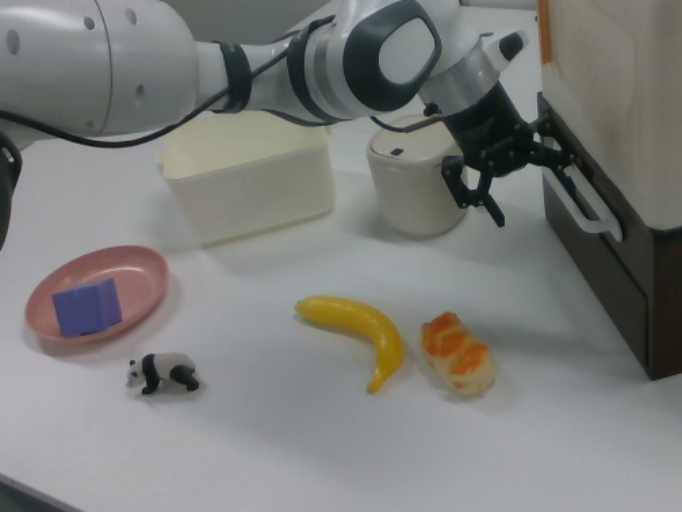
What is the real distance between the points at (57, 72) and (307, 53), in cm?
26.1
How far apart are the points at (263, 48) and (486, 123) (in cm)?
23.7
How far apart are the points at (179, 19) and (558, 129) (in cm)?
41.6
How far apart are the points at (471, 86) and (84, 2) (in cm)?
37.7
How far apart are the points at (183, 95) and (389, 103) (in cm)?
20.1
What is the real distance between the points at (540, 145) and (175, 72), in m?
0.437
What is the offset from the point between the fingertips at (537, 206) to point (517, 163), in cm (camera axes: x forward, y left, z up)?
-4.3, 2.8, 4.9
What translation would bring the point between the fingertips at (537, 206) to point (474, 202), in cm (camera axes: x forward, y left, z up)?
-0.5, 7.4, 0.5
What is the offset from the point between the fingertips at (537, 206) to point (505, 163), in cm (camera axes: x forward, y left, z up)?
-4.3, 4.1, 4.9
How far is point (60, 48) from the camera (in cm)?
55.2
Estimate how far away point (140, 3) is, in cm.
60.1
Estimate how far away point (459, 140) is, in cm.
87.4
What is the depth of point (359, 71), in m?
0.730
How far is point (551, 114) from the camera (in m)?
0.883
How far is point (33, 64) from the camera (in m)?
0.543
